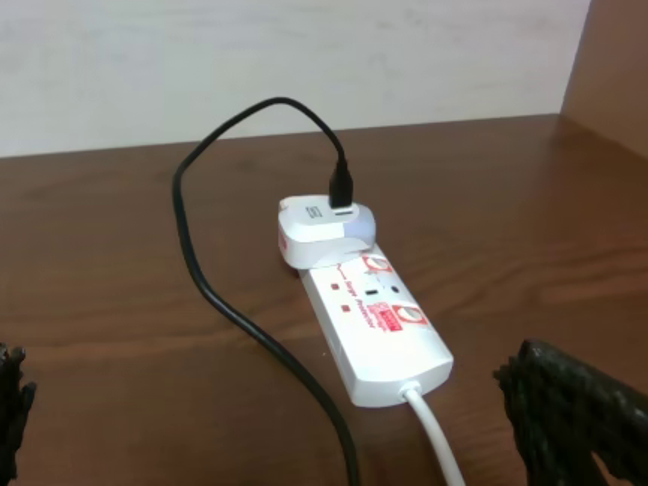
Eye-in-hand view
Operator: Picture a shutter sliding down over the image from the top. Which gets covered first: the socket at (380, 326) or the white plug at (313, 229)?
Robot: The white plug.
Operator: From the camera's perspective, if the gripper moves sideways to knock the socket at (380, 326) aside, is the gripper side closest to the socket at (380, 326) its right or left?
Robot: Right.
